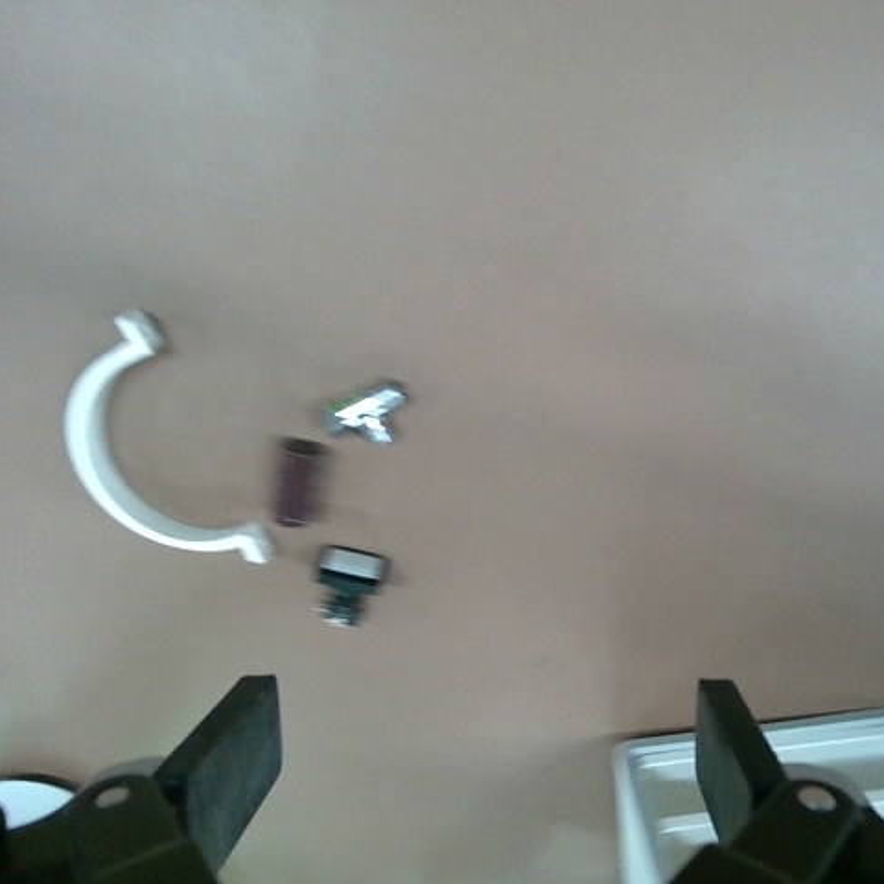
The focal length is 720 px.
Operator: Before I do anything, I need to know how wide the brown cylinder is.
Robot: about 0.035 m
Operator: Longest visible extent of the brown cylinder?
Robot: about 0.064 m
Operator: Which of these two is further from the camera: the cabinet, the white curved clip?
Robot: the cabinet
